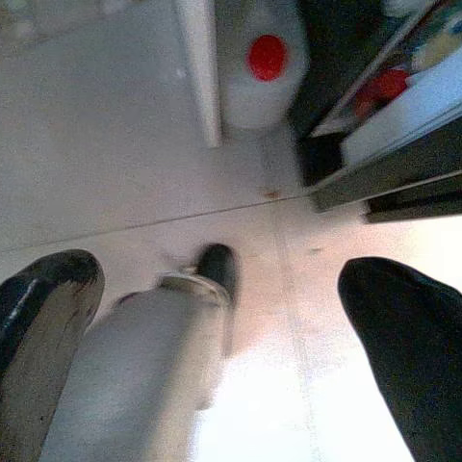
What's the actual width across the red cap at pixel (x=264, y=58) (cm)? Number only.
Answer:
4.2
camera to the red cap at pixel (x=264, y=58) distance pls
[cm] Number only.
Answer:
40.1
